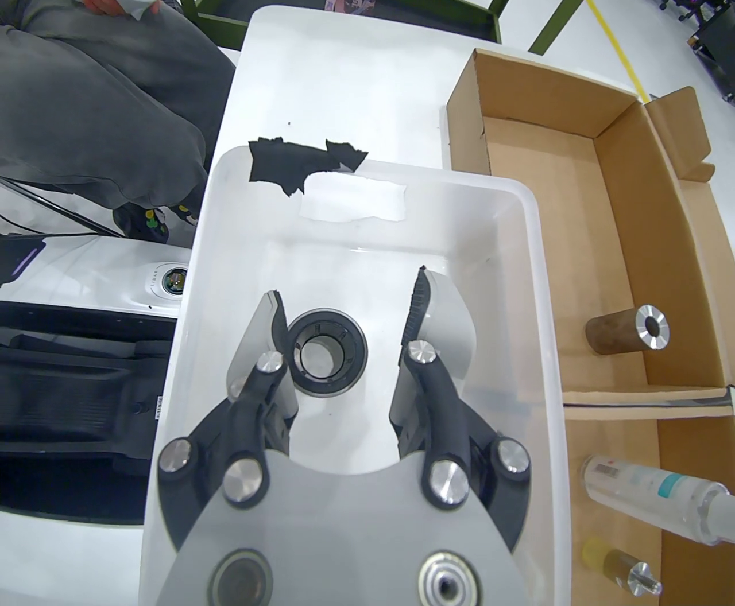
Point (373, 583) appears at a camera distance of 4.3 cm.
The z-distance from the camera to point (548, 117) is 31.2 cm.
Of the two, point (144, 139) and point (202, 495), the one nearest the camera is point (202, 495).
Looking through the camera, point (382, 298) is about 24.7 cm away.
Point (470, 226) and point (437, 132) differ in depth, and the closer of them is point (470, 226).
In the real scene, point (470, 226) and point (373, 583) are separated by 21.7 cm, point to point.
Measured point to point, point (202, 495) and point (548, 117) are 44.6 cm apart.
